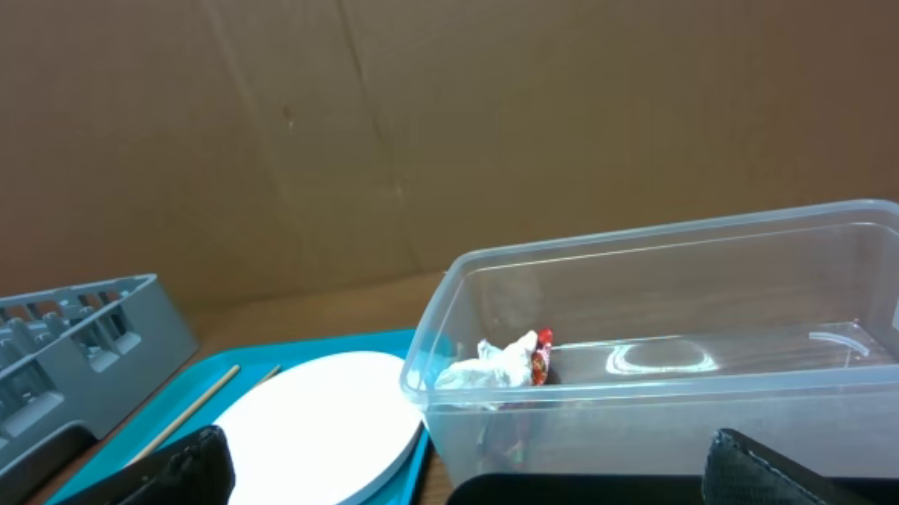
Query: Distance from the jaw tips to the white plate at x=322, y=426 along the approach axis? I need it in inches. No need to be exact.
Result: 10 in
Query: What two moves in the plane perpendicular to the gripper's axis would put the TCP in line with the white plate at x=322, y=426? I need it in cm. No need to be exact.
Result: left 12 cm / down 21 cm
